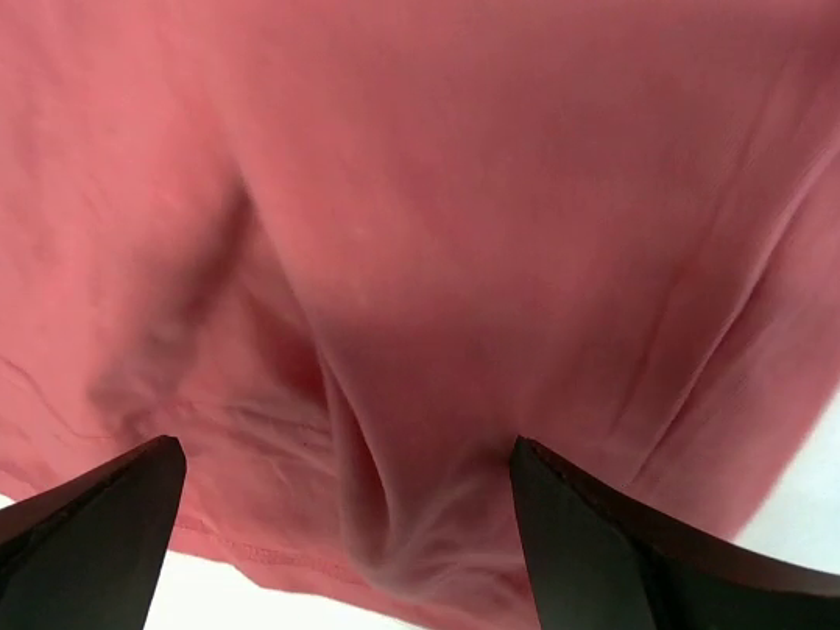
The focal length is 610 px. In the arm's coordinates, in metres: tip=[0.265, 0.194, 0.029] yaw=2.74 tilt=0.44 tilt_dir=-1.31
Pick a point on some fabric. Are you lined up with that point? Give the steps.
Fabric: pixel (346, 245)
Going straight down, the gripper lands at: (350, 445)
Gap right in the picture: about -0.001 m
Gap up in the picture: about 0.049 m
Picture right, in the arm's axes = (cos(yaw), sin(yaw)) = (cos(2.74), sin(2.74)) = (-0.920, 0.391)
Picture up, in the arm's axes = (-sin(yaw), cos(yaw)) = (-0.391, -0.920)
Move = gap right * picture right + gap up * picture up = -0.001 * (-0.920, 0.391) + 0.049 * (-0.391, -0.920) = (-0.018, -0.045) m
New position = tip + move = (0.265, 0.194) + (-0.018, -0.045) = (0.247, 0.149) m
Length of the move = sqrt((-0.018)^2 + (-0.045)^2) = 0.048 m
Lined up (within 0.02 m)? 0.048 >= 0.02, so no
